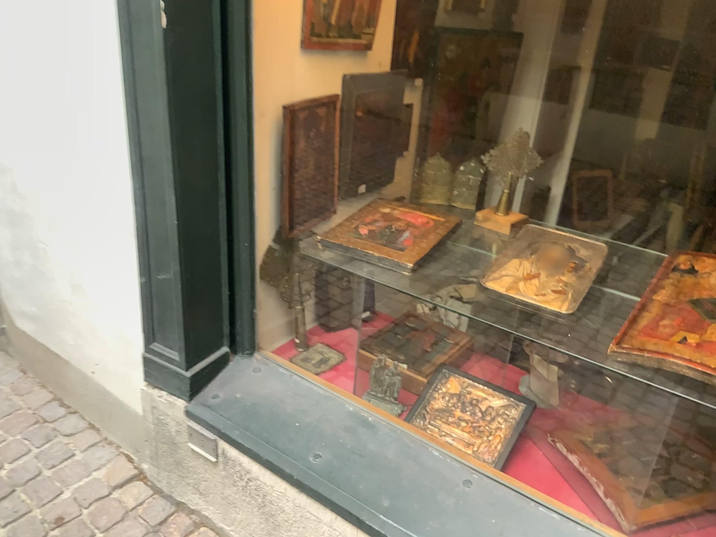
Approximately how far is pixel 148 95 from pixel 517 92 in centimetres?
85

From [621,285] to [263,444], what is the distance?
0.92 metres

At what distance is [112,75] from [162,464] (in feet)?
3.76

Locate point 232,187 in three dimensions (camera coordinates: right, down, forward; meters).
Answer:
(-0.31, -0.21, 1.53)

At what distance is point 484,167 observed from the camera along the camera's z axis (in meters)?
1.17

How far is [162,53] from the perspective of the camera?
131 centimetres

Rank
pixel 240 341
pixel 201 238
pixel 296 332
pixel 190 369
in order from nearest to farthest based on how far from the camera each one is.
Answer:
pixel 201 238, pixel 190 369, pixel 240 341, pixel 296 332

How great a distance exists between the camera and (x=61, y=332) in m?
2.15

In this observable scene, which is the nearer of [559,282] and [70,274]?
[559,282]

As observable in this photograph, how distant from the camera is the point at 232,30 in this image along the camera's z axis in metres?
1.38

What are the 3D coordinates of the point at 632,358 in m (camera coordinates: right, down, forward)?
(0.52, 0.17, 1.11)

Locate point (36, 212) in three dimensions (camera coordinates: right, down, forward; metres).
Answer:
(-1.05, -0.19, 1.98)

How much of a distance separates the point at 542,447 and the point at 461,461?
0.24m

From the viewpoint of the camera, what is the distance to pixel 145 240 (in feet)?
5.20

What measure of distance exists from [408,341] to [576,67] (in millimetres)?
1061

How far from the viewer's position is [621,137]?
3.20 feet

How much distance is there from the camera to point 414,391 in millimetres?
1631

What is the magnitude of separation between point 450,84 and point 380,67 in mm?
651

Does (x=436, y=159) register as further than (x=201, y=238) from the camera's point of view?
No

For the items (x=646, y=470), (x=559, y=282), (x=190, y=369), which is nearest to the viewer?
(x=646, y=470)

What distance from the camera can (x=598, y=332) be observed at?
1.21 meters

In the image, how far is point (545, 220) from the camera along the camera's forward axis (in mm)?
1123

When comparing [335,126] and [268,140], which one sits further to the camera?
[335,126]
